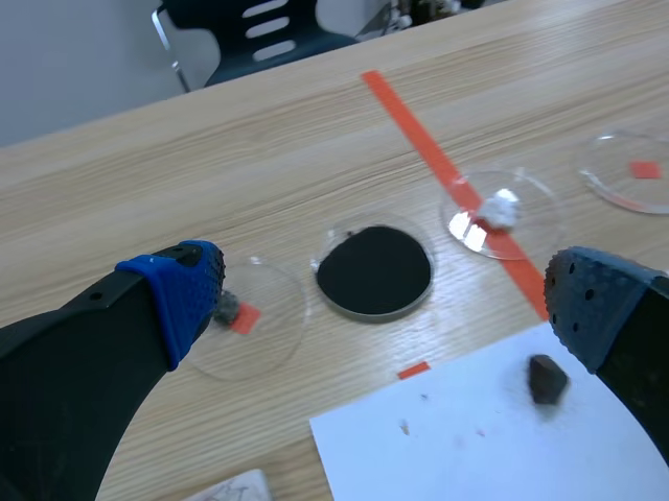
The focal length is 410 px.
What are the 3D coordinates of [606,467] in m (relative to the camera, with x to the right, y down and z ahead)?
(0.144, 0.112, 0.217)

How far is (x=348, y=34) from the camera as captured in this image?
1139mm

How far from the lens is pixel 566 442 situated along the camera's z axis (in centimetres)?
22.6

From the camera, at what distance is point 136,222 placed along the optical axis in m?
0.351

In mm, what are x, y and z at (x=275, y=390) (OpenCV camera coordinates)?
(-39, 83, 257)

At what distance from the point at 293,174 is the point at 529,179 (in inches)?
7.91

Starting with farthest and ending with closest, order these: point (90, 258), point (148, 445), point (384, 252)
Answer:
point (90, 258) → point (384, 252) → point (148, 445)

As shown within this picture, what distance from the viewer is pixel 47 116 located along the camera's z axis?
888 mm

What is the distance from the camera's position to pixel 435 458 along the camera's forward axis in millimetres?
227

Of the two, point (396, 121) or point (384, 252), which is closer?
point (384, 252)

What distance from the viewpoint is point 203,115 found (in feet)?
1.406

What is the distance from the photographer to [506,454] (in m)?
0.225

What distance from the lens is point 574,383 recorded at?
0.243 m

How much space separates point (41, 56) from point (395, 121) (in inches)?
31.99

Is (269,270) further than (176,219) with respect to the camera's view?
No

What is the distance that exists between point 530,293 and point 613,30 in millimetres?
369

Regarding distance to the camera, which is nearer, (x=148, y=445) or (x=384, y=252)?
(x=148, y=445)

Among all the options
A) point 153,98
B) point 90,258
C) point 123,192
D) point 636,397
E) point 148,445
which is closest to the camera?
point 636,397

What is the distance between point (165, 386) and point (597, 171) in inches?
14.48

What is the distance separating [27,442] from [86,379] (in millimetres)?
13

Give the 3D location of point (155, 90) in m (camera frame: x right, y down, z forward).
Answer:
(-0.424, -0.390, 0.946)

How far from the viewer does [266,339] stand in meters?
0.277

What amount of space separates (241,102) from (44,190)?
0.209m
